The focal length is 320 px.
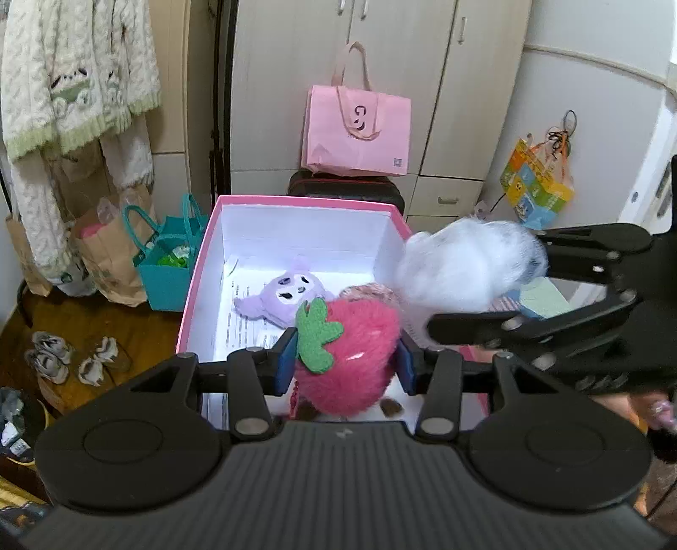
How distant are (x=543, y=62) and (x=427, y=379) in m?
1.296

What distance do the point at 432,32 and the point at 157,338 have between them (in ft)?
4.667

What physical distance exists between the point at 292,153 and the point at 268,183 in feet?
0.435

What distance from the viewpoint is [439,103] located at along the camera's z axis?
98.3cm

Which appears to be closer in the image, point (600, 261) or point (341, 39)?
point (600, 261)

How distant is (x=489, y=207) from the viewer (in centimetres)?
126.1

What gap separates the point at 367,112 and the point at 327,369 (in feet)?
2.934

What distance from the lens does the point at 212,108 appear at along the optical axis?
106.7 cm

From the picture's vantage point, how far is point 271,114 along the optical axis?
88.7 cm

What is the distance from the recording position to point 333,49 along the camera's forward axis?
0.797m

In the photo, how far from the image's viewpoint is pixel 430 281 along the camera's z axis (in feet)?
0.502

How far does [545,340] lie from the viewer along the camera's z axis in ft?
0.376

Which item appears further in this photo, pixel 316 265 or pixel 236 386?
pixel 316 265

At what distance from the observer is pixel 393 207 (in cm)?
36.1

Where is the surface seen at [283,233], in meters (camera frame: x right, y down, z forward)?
(-0.069, -0.033, 0.363)

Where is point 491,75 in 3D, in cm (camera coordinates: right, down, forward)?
(55.7, -69.8, 93.7)

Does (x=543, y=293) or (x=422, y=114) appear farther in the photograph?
(x=422, y=114)

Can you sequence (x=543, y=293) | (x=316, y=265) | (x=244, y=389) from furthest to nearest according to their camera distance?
1. (x=543, y=293)
2. (x=316, y=265)
3. (x=244, y=389)

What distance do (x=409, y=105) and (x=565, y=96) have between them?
57.1 centimetres

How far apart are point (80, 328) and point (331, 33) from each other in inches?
54.26

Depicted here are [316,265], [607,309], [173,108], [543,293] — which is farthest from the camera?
[173,108]

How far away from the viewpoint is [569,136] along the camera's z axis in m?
0.781

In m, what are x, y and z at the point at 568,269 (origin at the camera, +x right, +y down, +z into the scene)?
(0.136, 0.005, 0.155)
